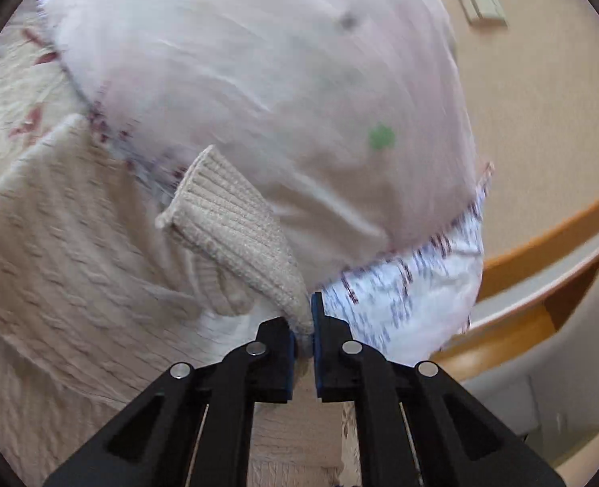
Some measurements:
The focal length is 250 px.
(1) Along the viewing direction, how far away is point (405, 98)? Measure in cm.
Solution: around 13.5 cm
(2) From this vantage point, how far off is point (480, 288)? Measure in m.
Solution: around 0.493 m
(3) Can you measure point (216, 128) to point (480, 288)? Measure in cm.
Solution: around 65.1 cm
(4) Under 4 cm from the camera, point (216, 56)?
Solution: no
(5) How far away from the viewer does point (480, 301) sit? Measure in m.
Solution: around 0.536 m
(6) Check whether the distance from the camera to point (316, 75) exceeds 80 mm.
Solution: yes
